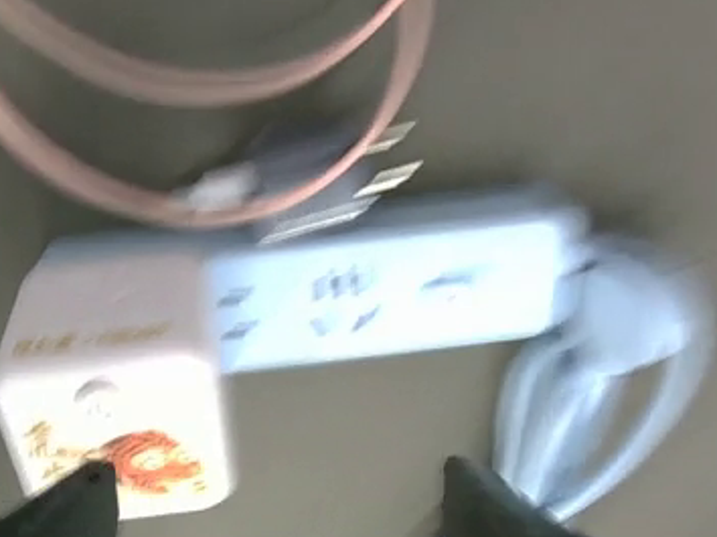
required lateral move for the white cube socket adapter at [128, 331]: Left.
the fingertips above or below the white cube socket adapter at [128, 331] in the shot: Below.
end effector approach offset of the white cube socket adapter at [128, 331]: 5.4 cm.
